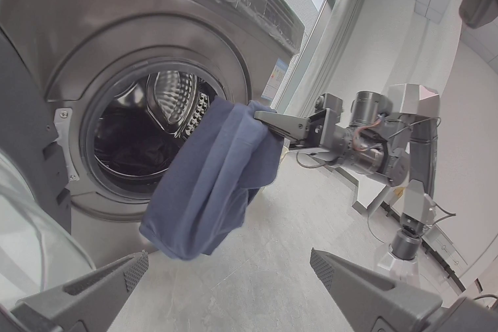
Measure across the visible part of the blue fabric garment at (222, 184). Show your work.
Actual span ≈ 13.7 cm
Endpoints: (177, 153), (249, 202)
Span in pixels = √((249 - 177)² + (202 - 153)²) = 87 px
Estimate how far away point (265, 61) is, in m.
0.352
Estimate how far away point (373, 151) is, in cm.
20.9
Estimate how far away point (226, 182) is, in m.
0.224
